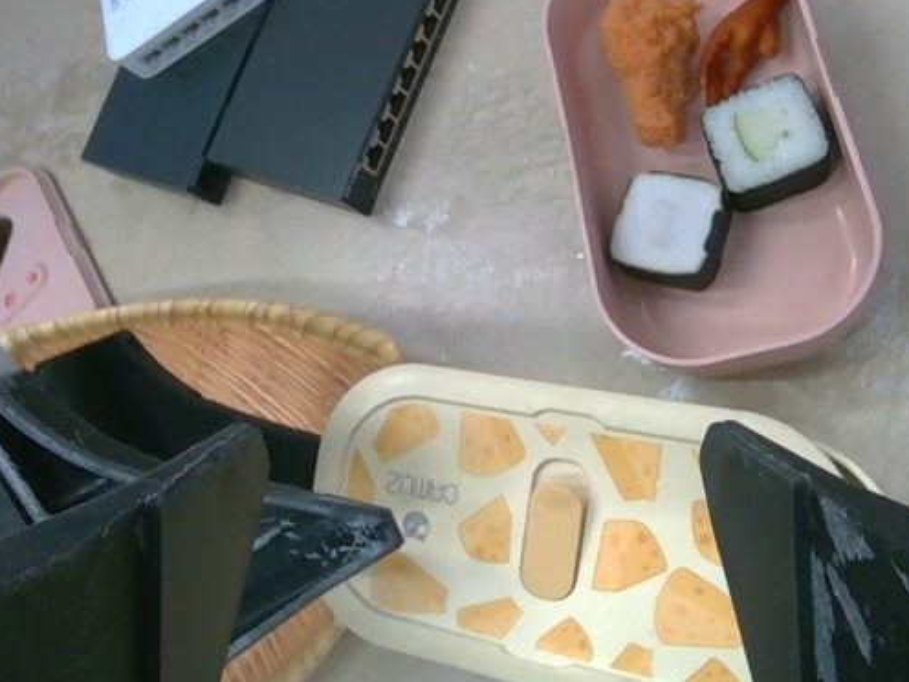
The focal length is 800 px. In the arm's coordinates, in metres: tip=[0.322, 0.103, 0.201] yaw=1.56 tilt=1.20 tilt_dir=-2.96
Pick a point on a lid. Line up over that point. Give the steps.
Lid: at (547, 587)
Spot straight below the gripper: (665, 514)
Offset right in the picture ≈ -0.043 m
Offset up in the picture ≈ -0.022 m
Picture right, in the arm's axes = (cos(yaw), sin(yaw)) = (cos(1.56), sin(1.56)) = (0.011, 1.000)
Picture up, in the arm's axes = (-sin(yaw), cos(yaw)) = (-1.000, 0.011)
Move = offset right × picture right + offset up × picture up = -0.043 × (0.011, 1.000) + (-0.022) × (-1.000, 0.011) = (0.022, -0.043) m
Target = tip + move = (0.322, 0.103) + (0.022, -0.043) = (0.344, 0.060) m
Length of the move = √(0.022² + (-0.043)²) = 0.048 m
Lined up to begin with (within 0.02 m)? 0.048 ≥ 0.02, so no
